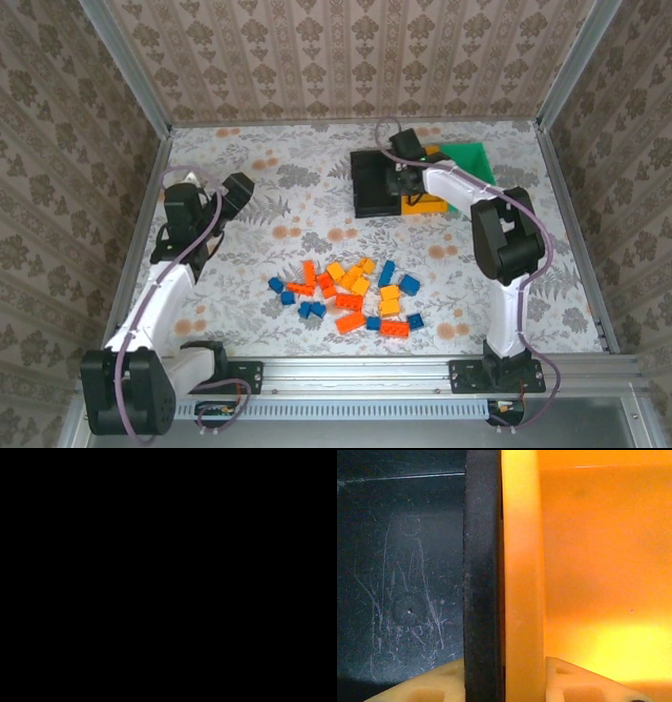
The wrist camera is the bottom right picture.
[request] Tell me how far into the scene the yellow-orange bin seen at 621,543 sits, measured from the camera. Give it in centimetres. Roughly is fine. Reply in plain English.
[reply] The yellow-orange bin seen at 621,543 appears at a camera distance of 13 cm.
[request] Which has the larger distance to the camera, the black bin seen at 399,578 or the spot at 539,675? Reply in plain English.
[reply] Of the black bin seen at 399,578 and the spot at 539,675, the one with the larger depth is the black bin seen at 399,578.
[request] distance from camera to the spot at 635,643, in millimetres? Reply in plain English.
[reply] From where the picture was taken, the spot at 635,643 is about 124 mm away.
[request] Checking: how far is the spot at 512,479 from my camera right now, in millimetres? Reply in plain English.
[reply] The spot at 512,479 lies at roughly 66 mm from the camera.
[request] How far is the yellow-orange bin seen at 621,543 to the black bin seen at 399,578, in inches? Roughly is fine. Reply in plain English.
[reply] The estimated distance from the black bin seen at 399,578 to the yellow-orange bin seen at 621,543 is 5 in.
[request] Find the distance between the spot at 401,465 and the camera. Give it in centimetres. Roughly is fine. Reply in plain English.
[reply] From where the picture was taken, the spot at 401,465 is about 15 cm away.
